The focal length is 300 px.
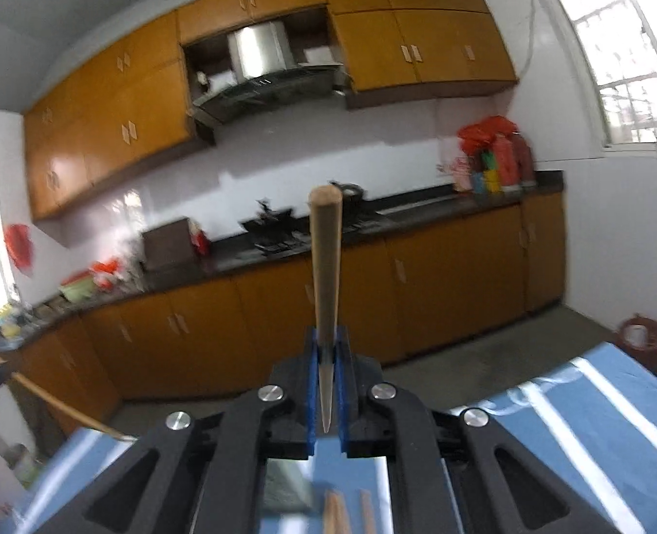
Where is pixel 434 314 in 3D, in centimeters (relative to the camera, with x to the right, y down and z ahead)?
(54.3, 24.5, 146.1)

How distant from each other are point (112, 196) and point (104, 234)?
0.307 m

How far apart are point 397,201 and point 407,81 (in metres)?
0.767

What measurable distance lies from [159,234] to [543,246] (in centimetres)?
241.7

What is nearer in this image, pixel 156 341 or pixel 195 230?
pixel 156 341

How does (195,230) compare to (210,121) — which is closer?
(210,121)

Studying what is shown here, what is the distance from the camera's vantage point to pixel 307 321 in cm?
143.8

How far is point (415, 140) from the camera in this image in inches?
70.00

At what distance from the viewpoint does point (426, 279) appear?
55.52 inches

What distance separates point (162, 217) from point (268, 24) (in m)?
1.446

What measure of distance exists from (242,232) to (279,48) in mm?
1172

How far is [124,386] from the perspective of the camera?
151.6cm

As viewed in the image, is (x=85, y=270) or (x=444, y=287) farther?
(x=85, y=270)

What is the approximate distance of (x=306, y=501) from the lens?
0.299 m

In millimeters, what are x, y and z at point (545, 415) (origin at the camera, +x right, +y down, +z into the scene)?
(332, 230, 327)

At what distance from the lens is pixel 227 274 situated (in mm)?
1366

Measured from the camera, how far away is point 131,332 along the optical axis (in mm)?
1420

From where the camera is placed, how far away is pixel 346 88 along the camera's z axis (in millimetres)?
1544

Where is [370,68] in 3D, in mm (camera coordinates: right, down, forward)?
(230, -1058, 1340)

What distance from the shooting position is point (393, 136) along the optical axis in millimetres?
1771

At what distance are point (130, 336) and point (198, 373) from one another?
1.538ft
